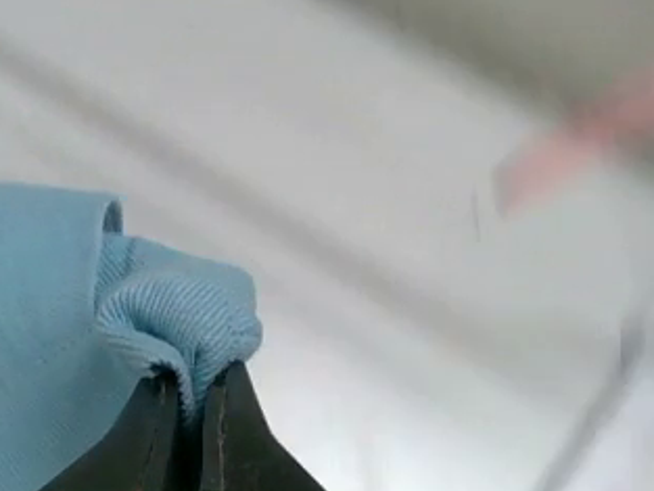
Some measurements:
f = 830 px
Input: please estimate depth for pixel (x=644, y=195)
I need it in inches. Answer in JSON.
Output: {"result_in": 27.9}
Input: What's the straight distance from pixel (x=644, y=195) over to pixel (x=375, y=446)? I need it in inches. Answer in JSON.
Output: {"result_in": 12.7}
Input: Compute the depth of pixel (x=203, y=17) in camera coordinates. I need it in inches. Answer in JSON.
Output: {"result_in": 26.9}
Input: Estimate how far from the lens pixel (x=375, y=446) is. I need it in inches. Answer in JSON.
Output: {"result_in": 22.0}
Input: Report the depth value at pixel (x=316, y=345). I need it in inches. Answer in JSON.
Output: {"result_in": 22.8}
